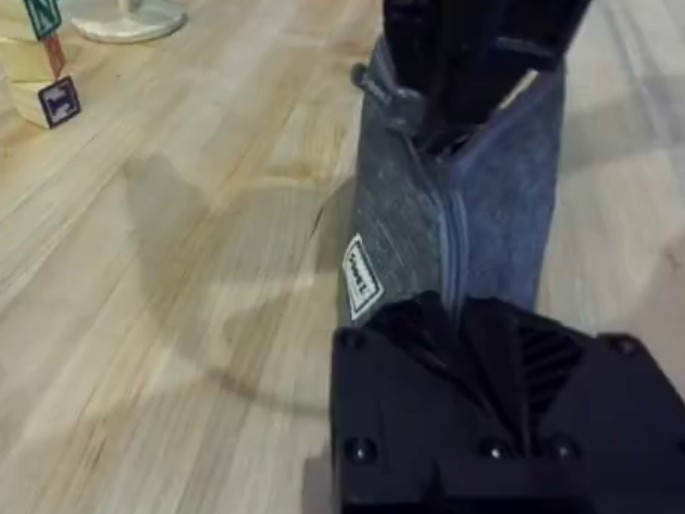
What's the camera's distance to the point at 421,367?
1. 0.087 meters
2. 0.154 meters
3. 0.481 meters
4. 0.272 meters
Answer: 2
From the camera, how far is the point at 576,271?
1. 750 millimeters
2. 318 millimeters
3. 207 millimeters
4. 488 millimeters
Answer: 2
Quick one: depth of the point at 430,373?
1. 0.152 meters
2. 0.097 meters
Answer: 1
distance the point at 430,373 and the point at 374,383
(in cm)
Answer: 1.7 centimeters.
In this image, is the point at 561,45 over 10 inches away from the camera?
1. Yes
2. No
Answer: 2
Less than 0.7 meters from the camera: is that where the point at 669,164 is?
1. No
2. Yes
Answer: 2
